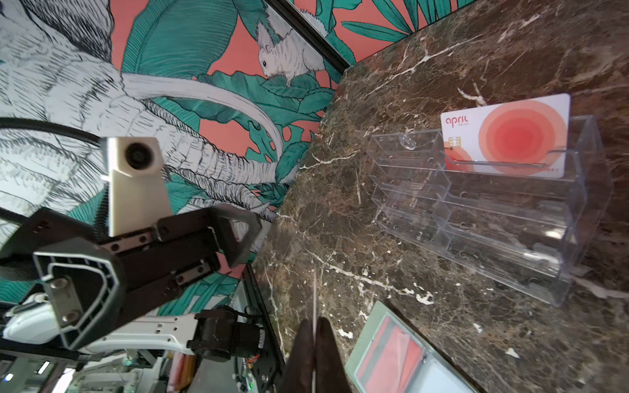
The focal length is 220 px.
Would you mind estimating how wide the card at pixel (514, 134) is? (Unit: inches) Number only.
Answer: 2.1
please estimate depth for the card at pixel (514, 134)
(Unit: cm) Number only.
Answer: 17.1
